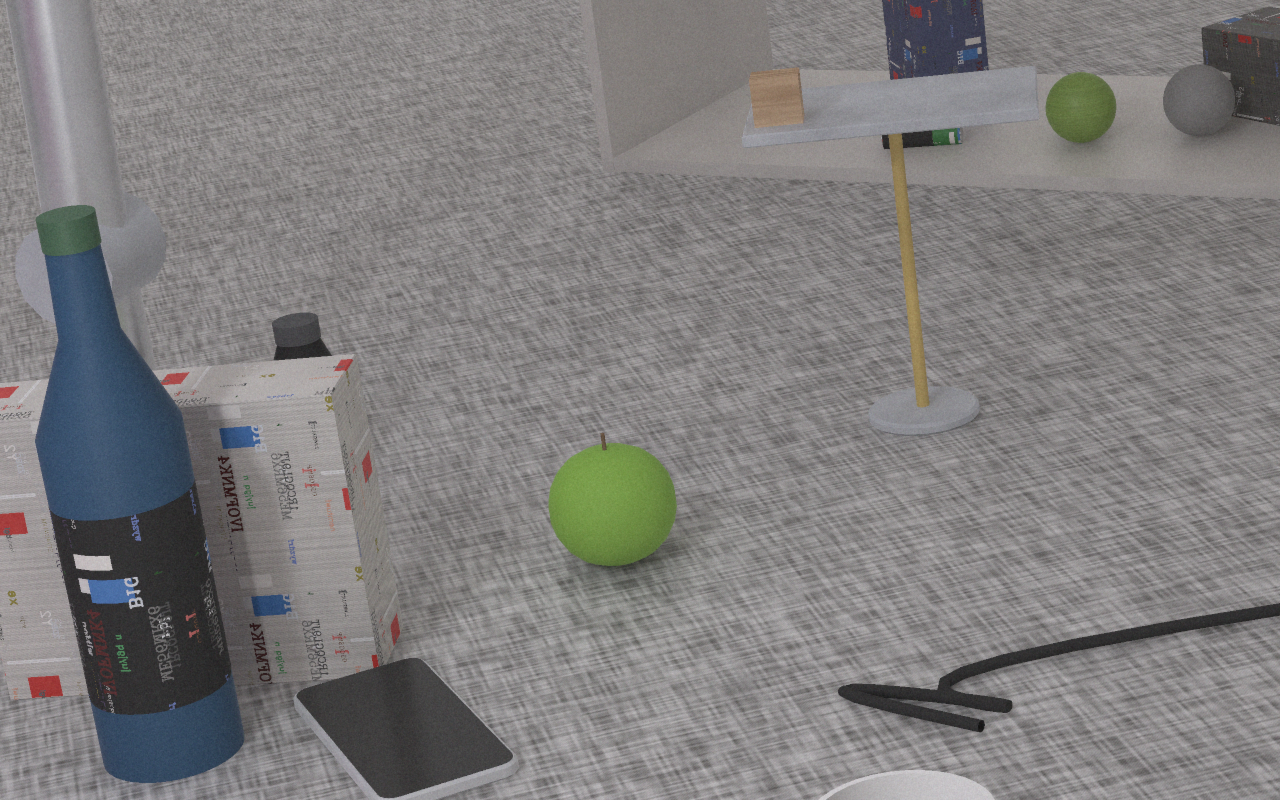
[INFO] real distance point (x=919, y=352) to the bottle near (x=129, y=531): 0.6 meters
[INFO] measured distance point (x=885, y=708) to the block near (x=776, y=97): 0.5 meters
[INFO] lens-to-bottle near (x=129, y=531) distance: 1.5 meters
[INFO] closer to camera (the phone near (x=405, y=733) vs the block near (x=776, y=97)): The phone
